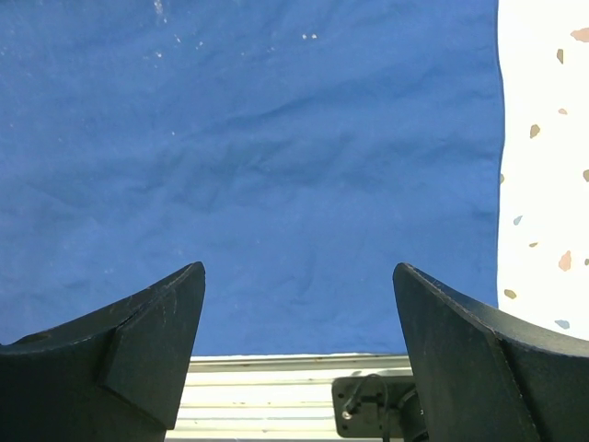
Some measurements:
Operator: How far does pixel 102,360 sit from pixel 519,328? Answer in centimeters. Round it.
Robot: 9 centimeters
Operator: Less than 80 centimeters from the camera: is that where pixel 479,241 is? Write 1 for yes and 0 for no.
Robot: 1
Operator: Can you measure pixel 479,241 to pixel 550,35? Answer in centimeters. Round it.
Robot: 18 centimeters
